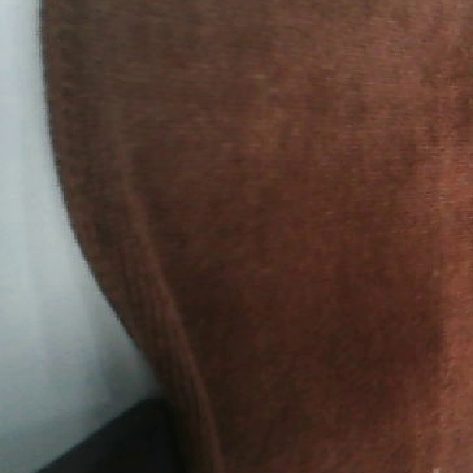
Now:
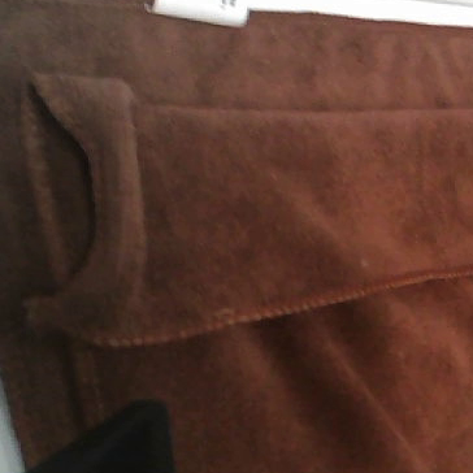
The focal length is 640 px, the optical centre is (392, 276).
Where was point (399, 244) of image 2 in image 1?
out of view
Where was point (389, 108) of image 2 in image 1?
out of view
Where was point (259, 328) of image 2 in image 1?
out of view
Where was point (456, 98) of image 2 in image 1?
out of view
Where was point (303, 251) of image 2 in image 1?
out of view
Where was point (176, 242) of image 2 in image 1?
out of view
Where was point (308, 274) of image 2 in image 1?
out of view
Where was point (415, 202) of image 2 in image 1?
out of view
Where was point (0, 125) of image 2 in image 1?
out of view
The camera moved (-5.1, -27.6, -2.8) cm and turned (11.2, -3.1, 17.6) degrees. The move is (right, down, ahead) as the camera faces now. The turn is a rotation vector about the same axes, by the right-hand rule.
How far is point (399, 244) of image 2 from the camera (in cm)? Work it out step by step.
Same point in image 1: out of view, so can't triangulate
Estimated depth ≈ 22.8 cm
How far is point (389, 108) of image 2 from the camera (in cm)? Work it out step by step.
Same point in image 1: out of view, so can't triangulate
Estimated depth ≈ 24.1 cm
